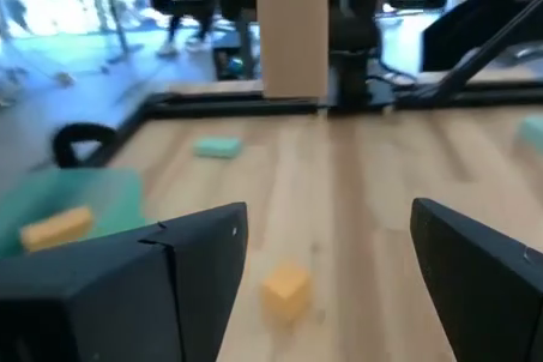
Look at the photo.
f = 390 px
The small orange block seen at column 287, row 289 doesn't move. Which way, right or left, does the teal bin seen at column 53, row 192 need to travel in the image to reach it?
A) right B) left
A)
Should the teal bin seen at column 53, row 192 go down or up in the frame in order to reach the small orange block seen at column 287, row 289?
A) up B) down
B)
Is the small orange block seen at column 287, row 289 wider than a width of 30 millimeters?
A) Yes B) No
A)
